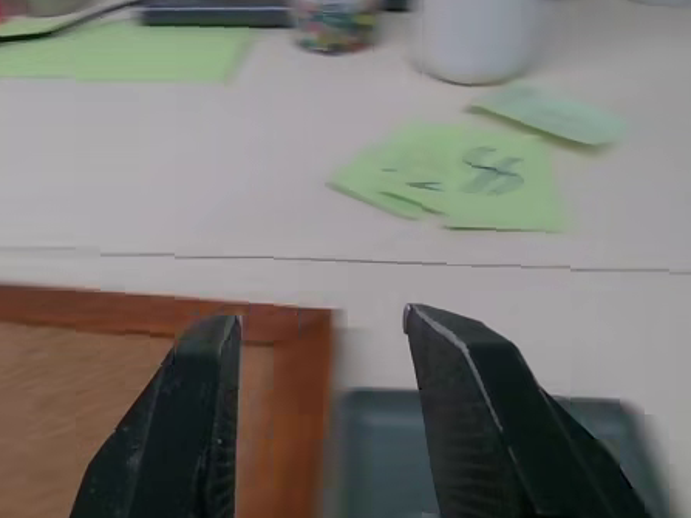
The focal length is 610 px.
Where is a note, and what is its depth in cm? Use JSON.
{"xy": [540, 110], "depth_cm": 34.1}
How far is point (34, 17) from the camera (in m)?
0.502
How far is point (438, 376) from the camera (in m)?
0.087
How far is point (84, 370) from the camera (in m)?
0.205
